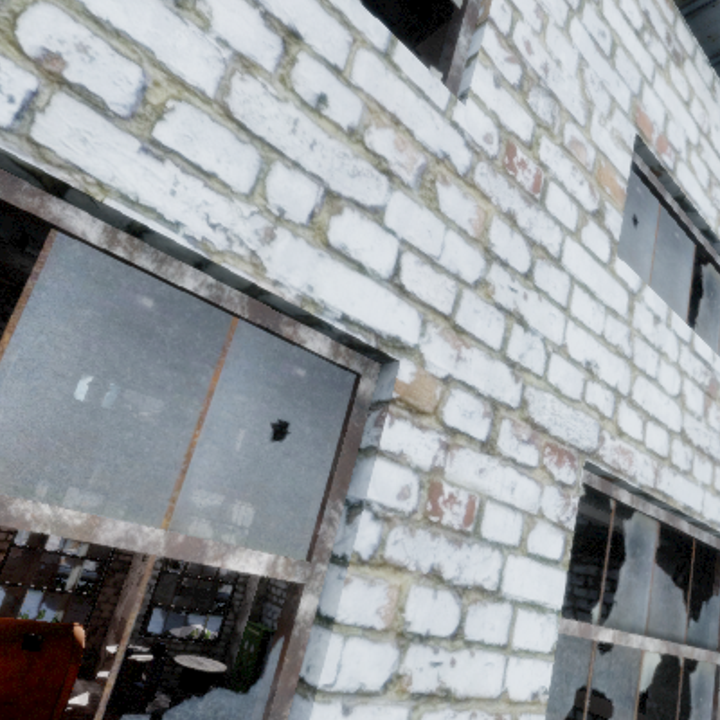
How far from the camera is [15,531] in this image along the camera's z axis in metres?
17.3

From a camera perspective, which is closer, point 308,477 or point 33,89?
point 33,89

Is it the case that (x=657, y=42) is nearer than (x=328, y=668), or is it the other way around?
(x=328, y=668)

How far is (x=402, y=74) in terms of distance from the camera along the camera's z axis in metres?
2.89

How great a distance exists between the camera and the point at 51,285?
2.93 metres

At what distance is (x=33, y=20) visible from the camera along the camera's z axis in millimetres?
1949

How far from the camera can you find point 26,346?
1813cm

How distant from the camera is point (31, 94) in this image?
192cm

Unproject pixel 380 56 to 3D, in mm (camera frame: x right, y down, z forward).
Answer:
(110, -1409, 2817)

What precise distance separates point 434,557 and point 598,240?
2440 mm

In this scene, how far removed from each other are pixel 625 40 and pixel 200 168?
3705 millimetres

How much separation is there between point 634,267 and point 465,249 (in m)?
6.10

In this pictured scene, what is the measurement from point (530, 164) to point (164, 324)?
227 cm

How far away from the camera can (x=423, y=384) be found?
2.76 meters

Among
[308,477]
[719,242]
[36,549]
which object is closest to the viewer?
[719,242]

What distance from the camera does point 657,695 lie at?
5.59 m

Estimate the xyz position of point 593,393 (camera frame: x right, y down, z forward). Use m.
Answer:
(1.52, 0.23, 3.63)

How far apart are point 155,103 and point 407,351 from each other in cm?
139

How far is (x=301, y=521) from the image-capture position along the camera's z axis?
68.1ft

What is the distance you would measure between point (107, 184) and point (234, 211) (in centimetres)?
44

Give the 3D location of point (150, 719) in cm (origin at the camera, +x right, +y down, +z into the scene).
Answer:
(-579, 1004, 1578)

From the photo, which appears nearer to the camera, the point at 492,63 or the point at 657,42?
the point at 492,63

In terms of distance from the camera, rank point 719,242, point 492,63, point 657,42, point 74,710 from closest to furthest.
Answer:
point 492,63 < point 657,42 < point 719,242 < point 74,710
